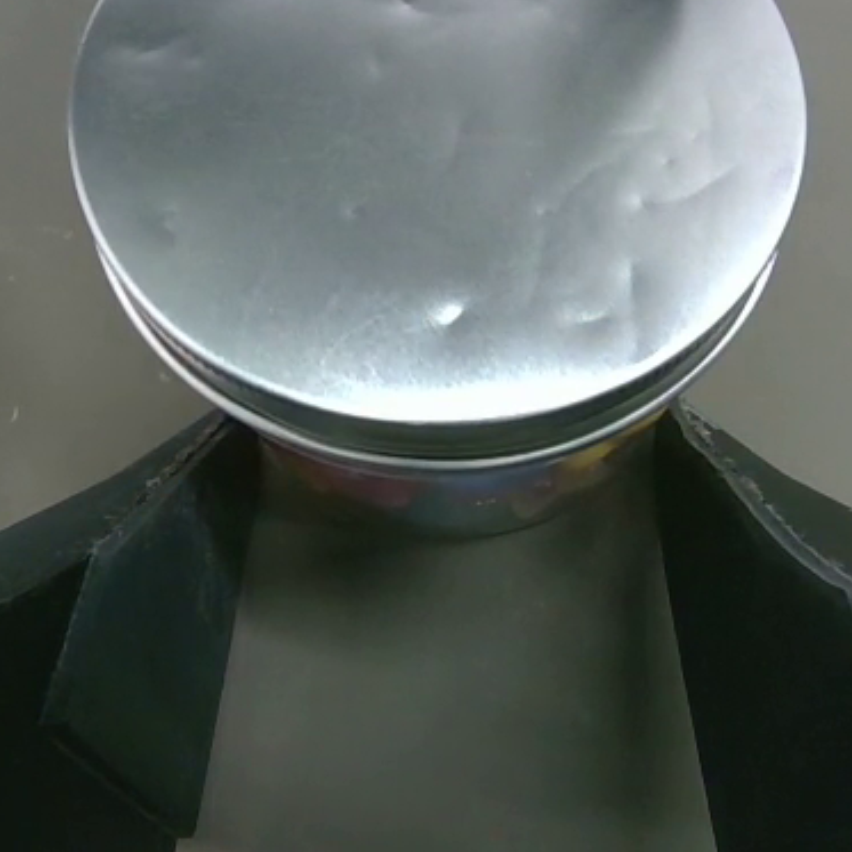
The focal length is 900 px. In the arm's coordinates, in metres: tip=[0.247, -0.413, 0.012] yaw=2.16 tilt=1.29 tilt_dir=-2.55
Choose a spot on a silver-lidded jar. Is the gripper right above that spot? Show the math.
Silver-lidded jar: at (437, 156)
Spot straight below the gripper: (451, 427)
Offset right in the image ~ 0.001 m
Offset up in the image ~ 0.010 m
Image right, in the arm's axes = (cos(yaw), sin(yaw)) = (cos(2.16), sin(2.16)) = (-0.556, 0.831)
Image up, in the arm's axes = (-sin(yaw), cos(yaw)) = (-0.831, -0.556)
Move = offset right * image right + offset up * image up = 0.001 * (-0.556, 0.831) + 0.010 * (-0.831, -0.556) = (-0.009, -0.005) m
Goal = tip + move = (0.247, -0.413) + (-0.009, -0.005) = (0.238, -0.418) m
Length of the move = sqrt((-0.009)**2 + (-0.005)**2) = 0.010 m
Lined up (within 0.02 m)? 0.010 < 0.02, so yes
